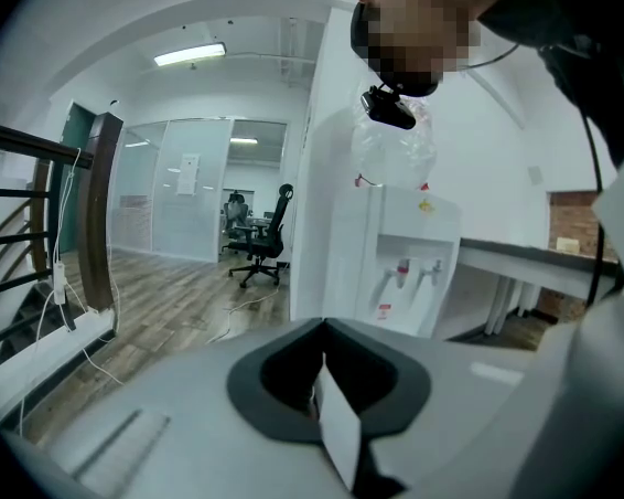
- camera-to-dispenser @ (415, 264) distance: 0.37 m
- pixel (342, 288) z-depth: 0.42 m
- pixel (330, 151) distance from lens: 0.55 m
